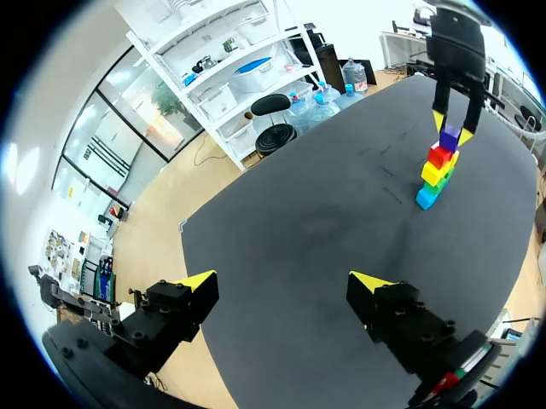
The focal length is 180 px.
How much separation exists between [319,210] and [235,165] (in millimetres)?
1649

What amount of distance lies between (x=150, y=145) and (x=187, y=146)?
70.8 centimetres

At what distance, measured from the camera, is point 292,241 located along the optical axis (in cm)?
34.4

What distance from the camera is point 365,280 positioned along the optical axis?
82 millimetres

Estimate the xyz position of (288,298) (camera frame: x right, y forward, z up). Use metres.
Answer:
(0.013, 0.291, -0.160)

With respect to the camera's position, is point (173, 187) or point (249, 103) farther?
point (173, 187)

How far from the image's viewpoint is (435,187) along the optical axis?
233 millimetres

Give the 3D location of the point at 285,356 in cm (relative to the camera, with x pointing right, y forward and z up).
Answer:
(0.7, 23.4, -25.9)

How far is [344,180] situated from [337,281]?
20.8 centimetres

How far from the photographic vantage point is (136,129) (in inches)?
79.99

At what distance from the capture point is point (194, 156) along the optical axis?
7.862 feet

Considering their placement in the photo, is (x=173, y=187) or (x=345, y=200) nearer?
(x=345, y=200)

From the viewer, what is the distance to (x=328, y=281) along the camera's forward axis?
0.919ft

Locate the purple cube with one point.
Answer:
[448,137]

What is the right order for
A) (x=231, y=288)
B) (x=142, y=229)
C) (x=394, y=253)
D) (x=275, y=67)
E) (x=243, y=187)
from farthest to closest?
(x=142, y=229) > (x=275, y=67) > (x=243, y=187) > (x=231, y=288) > (x=394, y=253)

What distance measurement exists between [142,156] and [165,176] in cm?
68.5

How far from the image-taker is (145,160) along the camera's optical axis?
2537 millimetres

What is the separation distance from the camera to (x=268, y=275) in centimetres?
32.7
